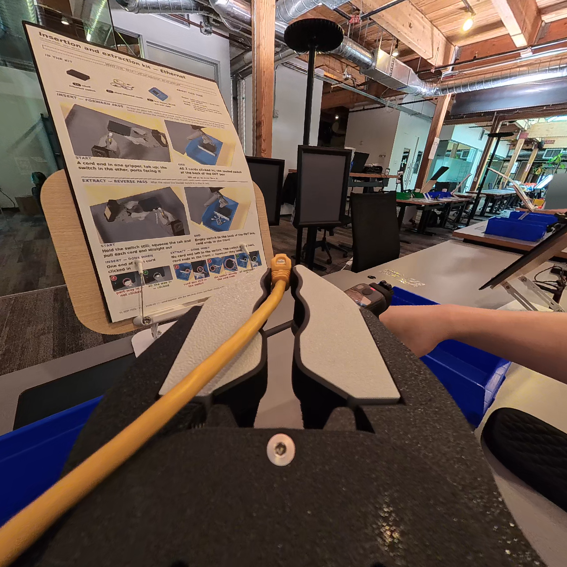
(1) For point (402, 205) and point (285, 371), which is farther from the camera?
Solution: Point (402, 205).
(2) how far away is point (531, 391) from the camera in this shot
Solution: 46.0 cm.
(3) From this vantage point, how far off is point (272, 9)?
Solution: 241.9 cm.
